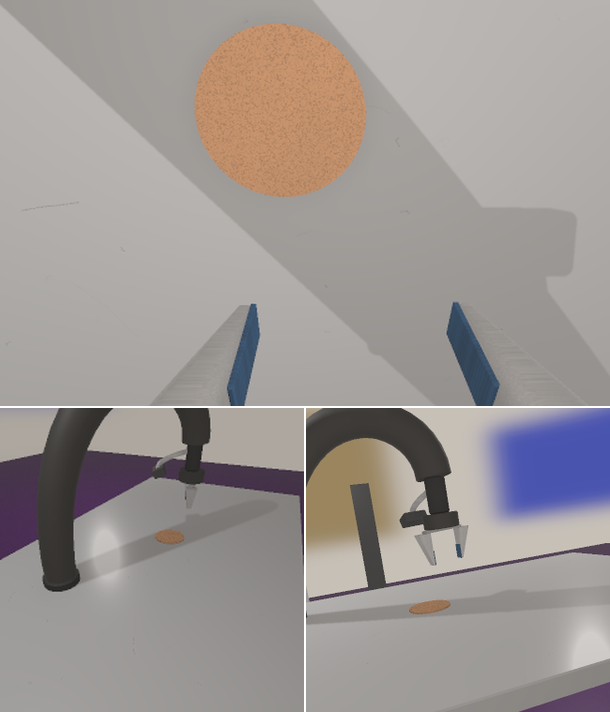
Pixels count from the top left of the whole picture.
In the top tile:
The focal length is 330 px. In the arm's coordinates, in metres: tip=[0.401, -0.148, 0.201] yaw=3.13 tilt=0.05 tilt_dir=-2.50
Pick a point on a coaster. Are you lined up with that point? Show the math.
Coaster: pixel (280, 110)
Spot straight below the gripper: (334, 201)
Offset right in the picture ≈ -0.032 m
Offset up in the picture ≈ 0.060 m
Picture right, in the arm's axes = (cos(yaw), sin(yaw)) = (cos(3.13), sin(3.13)) = (-1.000, 0.012)
Picture up, in the arm's axes = (-sin(yaw), cos(yaw)) = (-0.012, -1.000)
Move = offset right × picture right + offset up × picture up = -0.032 × (-1.000, 0.012) + 0.060 × (-0.012, -1.000) = (0.031, -0.060) m
Target = tip + move = (0.401, -0.148) + (0.031, -0.060) = (0.432, -0.208) m
Distance to move = √(0.031² + (-0.060)²) = 0.068 m
Lined up (within 0.02 m)? 0.068 ≥ 0.02, so no
